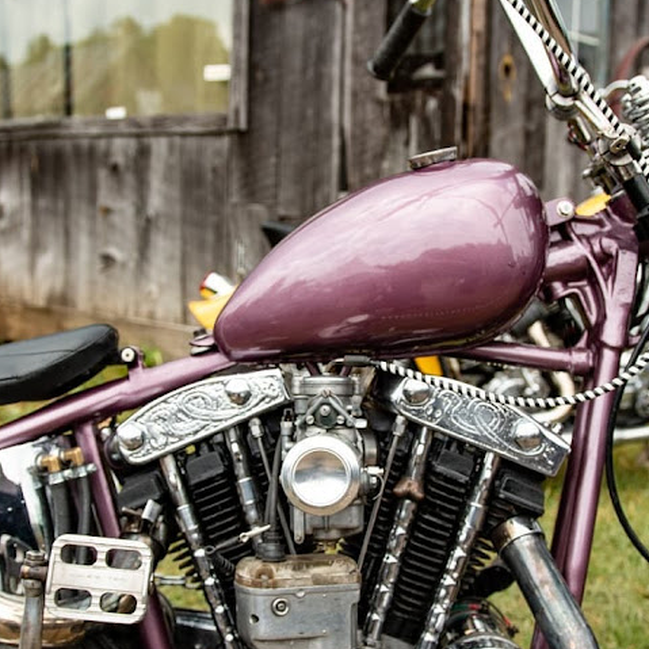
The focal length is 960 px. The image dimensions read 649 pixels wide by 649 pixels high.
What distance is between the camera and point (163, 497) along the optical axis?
1.63m

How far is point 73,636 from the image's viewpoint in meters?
1.59

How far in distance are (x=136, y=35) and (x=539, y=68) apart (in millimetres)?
4482

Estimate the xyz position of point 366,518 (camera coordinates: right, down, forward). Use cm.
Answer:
(7, 33, 163)

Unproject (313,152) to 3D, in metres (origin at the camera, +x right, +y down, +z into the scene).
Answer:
(-0.05, -0.84, 4.76)

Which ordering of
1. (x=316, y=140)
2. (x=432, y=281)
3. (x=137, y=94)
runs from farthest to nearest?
(x=137, y=94)
(x=316, y=140)
(x=432, y=281)

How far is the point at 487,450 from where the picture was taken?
159 cm

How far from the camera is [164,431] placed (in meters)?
1.60

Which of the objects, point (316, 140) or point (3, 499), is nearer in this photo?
point (3, 499)

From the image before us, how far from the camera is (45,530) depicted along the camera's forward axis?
166cm

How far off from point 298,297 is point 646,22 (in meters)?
5.45

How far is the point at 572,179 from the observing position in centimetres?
567

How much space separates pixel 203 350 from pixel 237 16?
3.56m

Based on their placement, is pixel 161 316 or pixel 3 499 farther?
pixel 161 316

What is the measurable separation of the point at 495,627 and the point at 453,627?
2.9 inches

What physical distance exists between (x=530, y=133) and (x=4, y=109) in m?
3.49

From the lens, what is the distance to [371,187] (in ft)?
5.06

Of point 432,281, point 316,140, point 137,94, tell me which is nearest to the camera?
point 432,281

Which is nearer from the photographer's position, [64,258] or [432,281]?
[432,281]

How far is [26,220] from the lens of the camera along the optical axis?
615cm

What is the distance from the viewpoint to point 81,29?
19.5ft

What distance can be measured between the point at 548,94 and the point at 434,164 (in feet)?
0.72

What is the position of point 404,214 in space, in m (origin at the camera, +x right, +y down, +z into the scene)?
(0.12, -0.17, 1.48)
